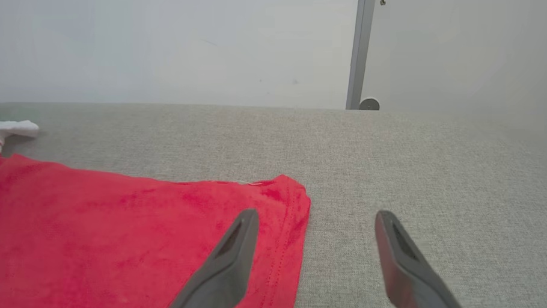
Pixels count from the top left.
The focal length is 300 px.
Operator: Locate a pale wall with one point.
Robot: column 139, row 23
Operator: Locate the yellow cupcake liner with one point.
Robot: yellow cupcake liner not found
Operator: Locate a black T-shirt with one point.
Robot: black T-shirt not found
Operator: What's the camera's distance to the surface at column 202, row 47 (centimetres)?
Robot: 56.4
